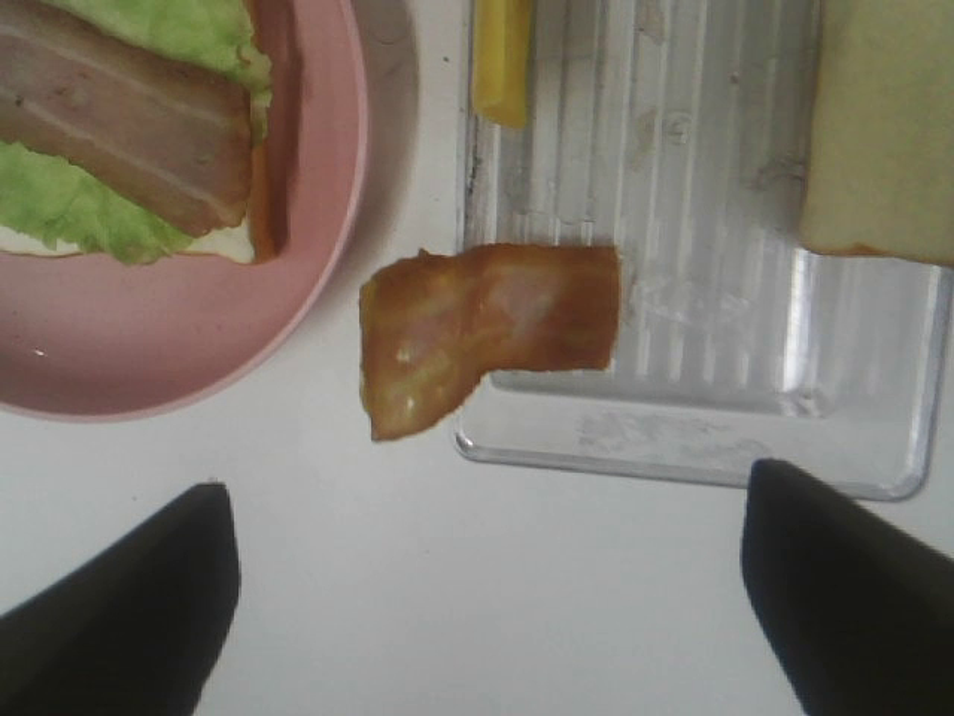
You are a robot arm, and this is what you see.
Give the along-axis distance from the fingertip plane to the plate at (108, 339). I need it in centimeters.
The plate at (108, 339): 14.8 cm.
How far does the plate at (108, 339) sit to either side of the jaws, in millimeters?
My estimate is 127 mm to the left.
